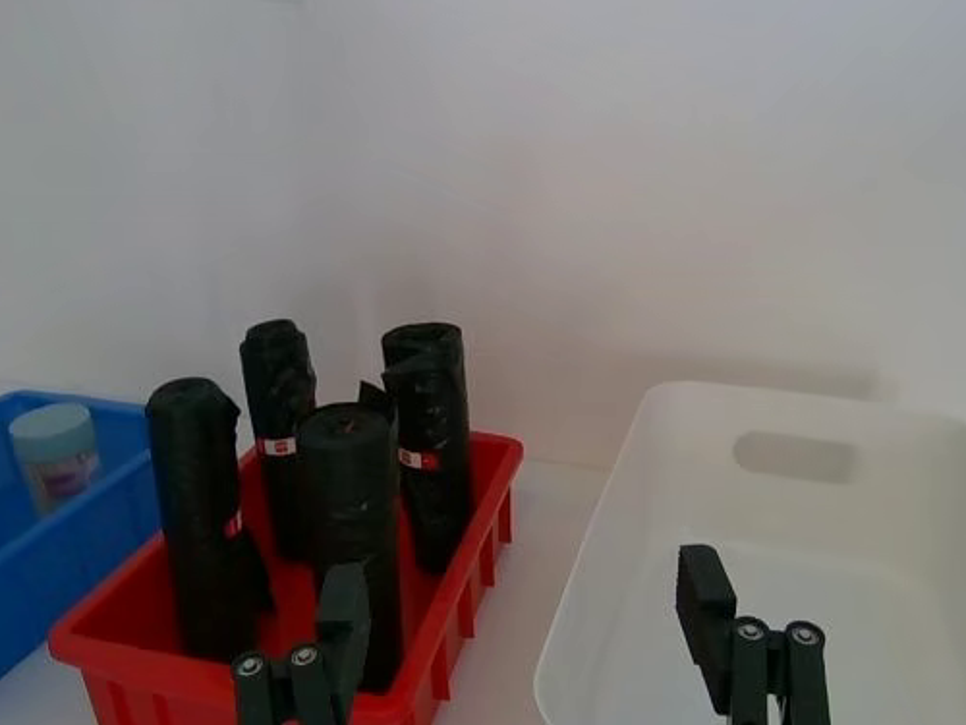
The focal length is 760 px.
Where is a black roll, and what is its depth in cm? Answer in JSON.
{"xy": [424, 354], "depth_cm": 43.1}
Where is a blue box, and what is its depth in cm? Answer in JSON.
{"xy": [33, 563], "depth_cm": 42.5}
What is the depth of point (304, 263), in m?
0.627
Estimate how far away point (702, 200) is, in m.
0.521
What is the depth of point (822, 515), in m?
0.490
